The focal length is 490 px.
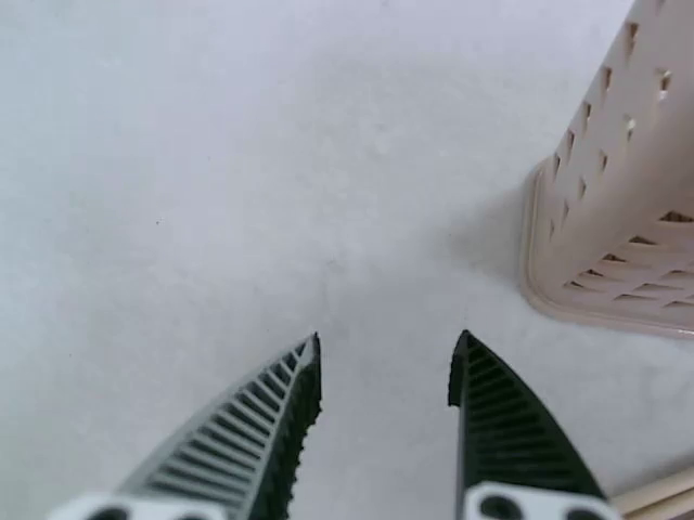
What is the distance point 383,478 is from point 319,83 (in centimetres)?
17.1

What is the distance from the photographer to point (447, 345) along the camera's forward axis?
0.189 meters

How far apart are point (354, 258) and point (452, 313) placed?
0.150ft

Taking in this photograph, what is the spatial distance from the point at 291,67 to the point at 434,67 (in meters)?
0.067

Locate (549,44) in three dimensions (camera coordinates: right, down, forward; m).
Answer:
(0.088, -0.096, 0.217)

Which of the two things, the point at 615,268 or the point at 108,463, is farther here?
the point at 108,463

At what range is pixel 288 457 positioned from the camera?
3.83 inches

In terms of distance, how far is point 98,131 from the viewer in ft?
0.783

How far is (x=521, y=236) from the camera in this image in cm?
19.7

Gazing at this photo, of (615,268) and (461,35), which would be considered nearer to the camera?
(615,268)

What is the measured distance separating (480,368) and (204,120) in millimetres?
179

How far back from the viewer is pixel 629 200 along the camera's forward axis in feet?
0.365

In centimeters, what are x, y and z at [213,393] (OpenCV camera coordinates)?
(-5.4, 5.3, 19.6)

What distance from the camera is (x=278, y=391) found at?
111 mm

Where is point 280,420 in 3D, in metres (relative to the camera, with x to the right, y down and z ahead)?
(-0.014, 0.032, 0.099)

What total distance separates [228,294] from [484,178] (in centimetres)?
11.8

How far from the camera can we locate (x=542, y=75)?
213 mm

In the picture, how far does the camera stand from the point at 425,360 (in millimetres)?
188

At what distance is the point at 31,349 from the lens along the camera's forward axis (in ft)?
0.699

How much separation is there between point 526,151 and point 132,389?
0.624 feet
